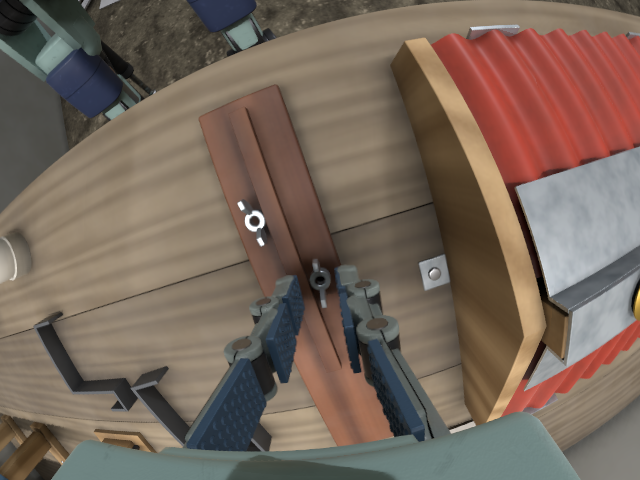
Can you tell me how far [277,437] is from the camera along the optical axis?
260 millimetres

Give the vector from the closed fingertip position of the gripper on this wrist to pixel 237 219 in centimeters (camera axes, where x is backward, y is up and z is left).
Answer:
(-3.3, 4.9, 5.6)

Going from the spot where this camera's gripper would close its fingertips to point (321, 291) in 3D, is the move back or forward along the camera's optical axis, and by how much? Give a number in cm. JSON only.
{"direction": "forward", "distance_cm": 3.2}

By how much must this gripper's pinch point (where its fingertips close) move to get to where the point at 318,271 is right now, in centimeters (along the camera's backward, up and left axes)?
(-2.1, 1.6, 0.0)

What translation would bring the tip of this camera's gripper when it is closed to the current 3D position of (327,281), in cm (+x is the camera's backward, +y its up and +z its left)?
(-3.3, 0.8, -0.6)

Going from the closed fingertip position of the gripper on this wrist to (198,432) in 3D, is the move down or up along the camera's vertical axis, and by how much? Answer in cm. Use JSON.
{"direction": "down", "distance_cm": 1.8}

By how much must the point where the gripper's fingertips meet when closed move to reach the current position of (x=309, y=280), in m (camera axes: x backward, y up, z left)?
(-0.042, 0.007, 0.007)

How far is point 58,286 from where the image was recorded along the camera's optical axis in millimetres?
231

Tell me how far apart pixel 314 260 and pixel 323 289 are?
2.2 cm

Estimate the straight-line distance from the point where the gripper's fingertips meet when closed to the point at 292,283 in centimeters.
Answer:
1.9

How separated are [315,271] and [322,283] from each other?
0.063 ft

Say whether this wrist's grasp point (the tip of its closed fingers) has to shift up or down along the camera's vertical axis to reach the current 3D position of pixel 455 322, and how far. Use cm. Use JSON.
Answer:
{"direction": "down", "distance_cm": 3.3}

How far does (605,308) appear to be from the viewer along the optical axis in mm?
89

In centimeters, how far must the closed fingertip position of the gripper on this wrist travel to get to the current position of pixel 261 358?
6.3

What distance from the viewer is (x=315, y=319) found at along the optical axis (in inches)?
8.14

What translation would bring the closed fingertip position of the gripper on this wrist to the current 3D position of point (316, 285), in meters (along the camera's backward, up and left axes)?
(-0.034, 0.005, 0.002)

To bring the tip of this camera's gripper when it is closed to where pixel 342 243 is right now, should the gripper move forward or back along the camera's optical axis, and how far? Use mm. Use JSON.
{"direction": "forward", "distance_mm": 46}

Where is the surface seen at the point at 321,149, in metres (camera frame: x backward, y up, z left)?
(-0.198, 0.061, -0.001)

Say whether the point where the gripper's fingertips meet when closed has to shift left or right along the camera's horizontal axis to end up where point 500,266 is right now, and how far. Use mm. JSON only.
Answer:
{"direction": "right", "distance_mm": 86}
